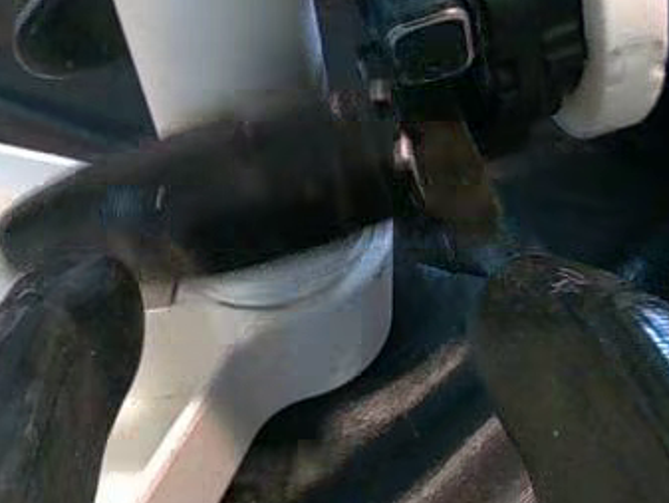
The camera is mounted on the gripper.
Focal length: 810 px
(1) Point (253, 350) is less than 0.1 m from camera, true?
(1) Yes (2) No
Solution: (2) No
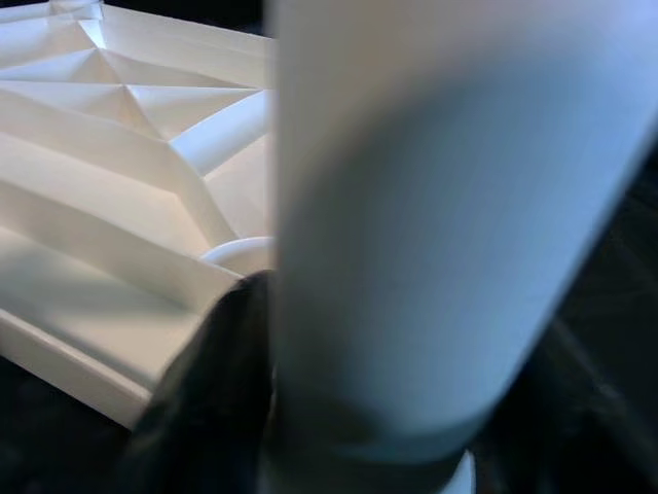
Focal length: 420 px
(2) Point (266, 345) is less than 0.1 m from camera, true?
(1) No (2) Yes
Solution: (2) Yes
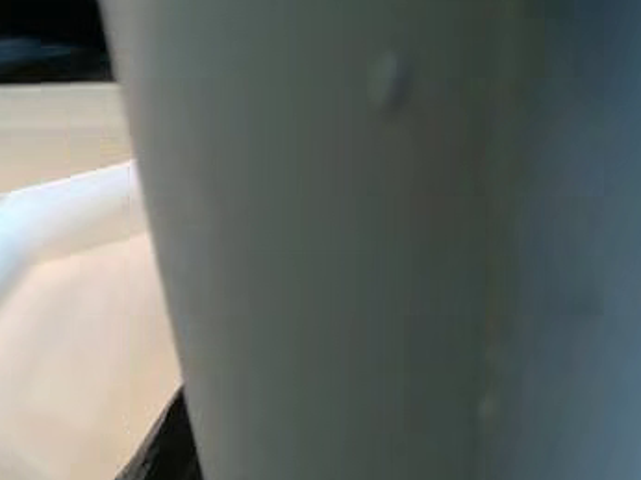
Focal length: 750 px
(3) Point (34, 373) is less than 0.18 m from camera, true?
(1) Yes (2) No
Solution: (2) No
